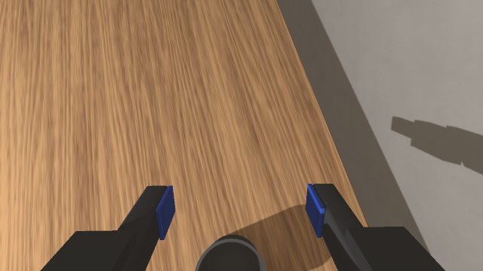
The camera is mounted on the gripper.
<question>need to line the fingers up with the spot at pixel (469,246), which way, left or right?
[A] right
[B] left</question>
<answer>A</answer>
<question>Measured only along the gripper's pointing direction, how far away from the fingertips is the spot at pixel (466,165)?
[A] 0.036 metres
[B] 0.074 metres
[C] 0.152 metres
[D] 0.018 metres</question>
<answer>C</answer>
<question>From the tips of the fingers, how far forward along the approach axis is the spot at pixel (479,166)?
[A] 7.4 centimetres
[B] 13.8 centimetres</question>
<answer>B</answer>
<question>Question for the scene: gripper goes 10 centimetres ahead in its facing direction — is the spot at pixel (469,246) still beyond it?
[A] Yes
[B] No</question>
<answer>A</answer>
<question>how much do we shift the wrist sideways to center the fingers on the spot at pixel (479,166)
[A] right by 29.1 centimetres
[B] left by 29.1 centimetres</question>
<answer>A</answer>
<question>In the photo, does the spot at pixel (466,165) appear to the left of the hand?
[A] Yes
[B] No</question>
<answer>B</answer>
